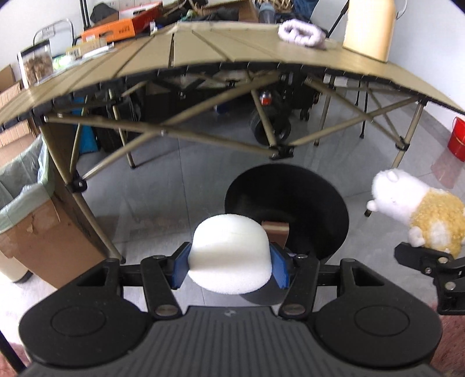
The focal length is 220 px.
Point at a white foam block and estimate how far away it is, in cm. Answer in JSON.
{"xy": [230, 258], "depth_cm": 12.3}
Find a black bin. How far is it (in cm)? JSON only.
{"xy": [291, 194], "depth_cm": 47.5}
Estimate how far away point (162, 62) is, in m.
0.190
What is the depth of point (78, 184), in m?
0.327
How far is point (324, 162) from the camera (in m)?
0.872
